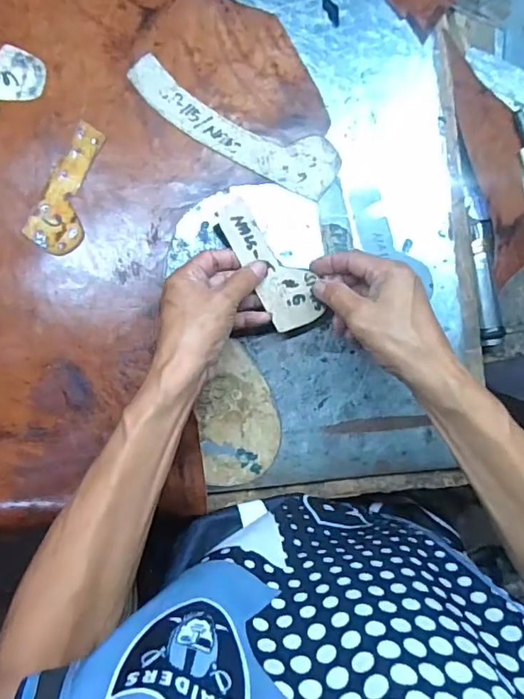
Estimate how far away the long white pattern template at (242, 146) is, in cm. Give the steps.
Opposite edges: (127, 77), (335, 177)
Real size ~ 21.7 cm
Size in pixels = sqrt((335 - 127)**2 + (177 - 77)**2) = 231 px
Focal length ~ 480 px
Distance = focal length * real size / size in pixels = 480 * 21.7 / 231 = 45.1 cm
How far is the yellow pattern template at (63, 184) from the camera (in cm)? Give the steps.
Opposite edges: (104, 134), (44, 250)
Real size ~ 11.9 cm
Size in pixels = sqrt((104 - 44)**2 + (250 - 134)**2) = 131 px
Distance = focal length * real size / size in pixels = 480 * 11.9 / 131 = 43.6 cm
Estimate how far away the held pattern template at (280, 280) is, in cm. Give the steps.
Opposite edges: (238, 201), (308, 325)
Real size ~ 12.7 cm
Size in pixels = sqrt((308 - 238)**2 + (325 - 201)**2) = 142 px
Distance = focal length * real size / size in pixels = 480 * 12.7 / 142 = 42.9 cm
